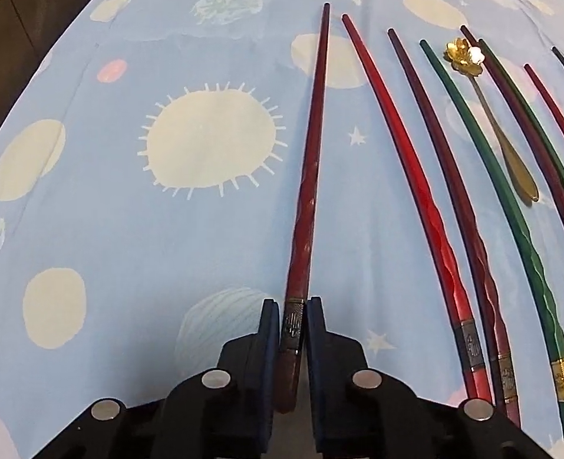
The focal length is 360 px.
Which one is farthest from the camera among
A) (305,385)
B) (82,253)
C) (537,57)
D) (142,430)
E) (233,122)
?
(537,57)

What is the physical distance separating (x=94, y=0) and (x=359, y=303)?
0.308 metres

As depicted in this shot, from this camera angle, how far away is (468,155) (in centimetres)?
16.2

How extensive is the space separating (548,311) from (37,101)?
29.9cm

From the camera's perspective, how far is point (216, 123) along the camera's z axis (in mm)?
166

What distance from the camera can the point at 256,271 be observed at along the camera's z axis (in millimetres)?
135

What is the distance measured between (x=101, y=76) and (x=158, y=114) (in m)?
0.059

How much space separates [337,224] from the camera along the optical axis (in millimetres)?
144

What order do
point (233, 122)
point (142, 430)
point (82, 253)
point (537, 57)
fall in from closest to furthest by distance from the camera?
point (142, 430)
point (82, 253)
point (233, 122)
point (537, 57)

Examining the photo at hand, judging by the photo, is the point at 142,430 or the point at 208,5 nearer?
the point at 142,430

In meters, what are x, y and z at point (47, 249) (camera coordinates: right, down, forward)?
(-0.105, 0.010, 0.137)

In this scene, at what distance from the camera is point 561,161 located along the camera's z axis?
16.3cm

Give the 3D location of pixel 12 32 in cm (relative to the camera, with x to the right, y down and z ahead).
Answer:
(-31.9, -22.5, 28.9)

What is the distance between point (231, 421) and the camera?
0.221 feet

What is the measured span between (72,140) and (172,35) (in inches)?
3.71

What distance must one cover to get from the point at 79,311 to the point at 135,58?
0.498 ft

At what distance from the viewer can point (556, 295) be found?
129mm

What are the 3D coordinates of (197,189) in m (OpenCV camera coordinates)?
(-0.036, -0.017, 0.150)

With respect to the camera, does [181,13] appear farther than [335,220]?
Yes

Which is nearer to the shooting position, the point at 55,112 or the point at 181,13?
the point at 55,112

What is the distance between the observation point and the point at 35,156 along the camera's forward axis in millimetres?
160

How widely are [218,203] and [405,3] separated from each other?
21.7 cm

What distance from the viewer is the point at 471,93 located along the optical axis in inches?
7.19
